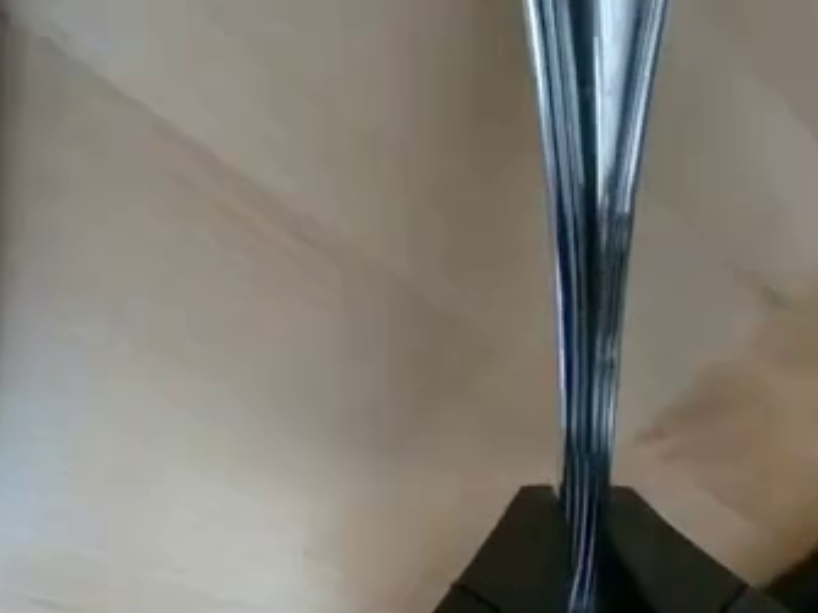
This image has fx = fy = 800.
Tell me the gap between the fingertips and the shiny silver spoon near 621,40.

0.062 meters

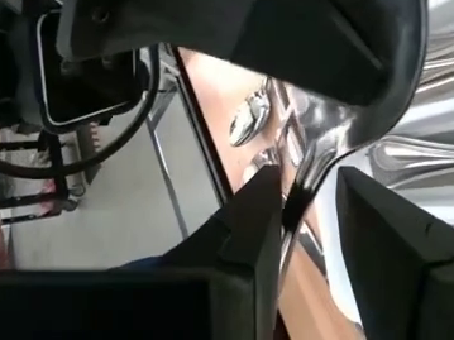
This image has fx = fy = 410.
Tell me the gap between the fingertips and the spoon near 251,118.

0.292 meters

